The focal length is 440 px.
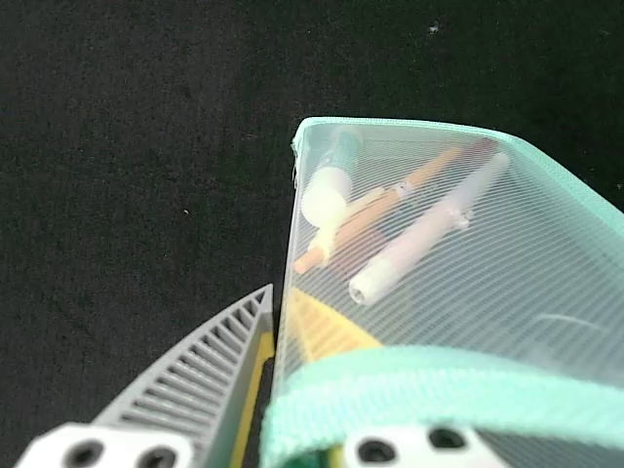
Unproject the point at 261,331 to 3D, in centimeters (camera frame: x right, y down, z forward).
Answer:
(-1.2, 2.4, 10.8)

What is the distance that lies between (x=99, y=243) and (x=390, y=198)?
0.568 feet

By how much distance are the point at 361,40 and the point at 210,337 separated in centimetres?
20.6

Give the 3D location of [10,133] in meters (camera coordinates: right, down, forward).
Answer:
(-0.183, -0.060, 0.268)

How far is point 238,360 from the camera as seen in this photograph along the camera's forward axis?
0.095 meters

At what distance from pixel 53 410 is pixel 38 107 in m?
0.180

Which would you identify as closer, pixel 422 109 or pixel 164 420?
pixel 164 420

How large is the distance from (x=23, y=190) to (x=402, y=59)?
23.5cm

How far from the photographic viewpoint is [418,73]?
244mm

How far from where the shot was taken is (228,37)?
0.842ft

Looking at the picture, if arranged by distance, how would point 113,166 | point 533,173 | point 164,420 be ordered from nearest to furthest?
point 164,420, point 533,173, point 113,166

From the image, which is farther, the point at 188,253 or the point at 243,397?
the point at 188,253

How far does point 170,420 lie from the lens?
79 millimetres

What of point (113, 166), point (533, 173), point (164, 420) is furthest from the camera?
point (113, 166)

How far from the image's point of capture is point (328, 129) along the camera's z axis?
242 mm

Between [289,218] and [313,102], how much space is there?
0.221 feet

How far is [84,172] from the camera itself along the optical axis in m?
0.262

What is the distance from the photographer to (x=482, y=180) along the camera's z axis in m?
0.193

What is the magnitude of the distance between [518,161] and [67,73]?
0.842 ft

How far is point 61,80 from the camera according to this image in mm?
266

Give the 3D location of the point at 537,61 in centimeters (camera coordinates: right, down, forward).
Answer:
(12.2, -9.2, 23.8)

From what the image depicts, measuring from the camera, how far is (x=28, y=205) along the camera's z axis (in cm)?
26.5

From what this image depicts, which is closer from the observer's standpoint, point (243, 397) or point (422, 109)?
point (243, 397)
